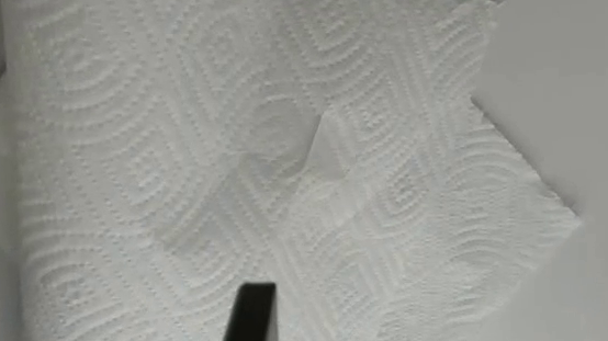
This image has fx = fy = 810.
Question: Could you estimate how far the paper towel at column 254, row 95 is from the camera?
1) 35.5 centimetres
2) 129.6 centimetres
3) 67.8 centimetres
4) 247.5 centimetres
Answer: 1

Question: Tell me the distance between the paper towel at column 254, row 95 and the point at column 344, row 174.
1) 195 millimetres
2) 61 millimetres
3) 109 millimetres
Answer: 2

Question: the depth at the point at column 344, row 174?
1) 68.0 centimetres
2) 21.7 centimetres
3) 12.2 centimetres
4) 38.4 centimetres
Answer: 4

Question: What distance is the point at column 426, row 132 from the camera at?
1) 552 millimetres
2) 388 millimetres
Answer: 2

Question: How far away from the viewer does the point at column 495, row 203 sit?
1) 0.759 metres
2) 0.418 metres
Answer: 2

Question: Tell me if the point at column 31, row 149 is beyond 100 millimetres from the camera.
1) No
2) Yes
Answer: 2

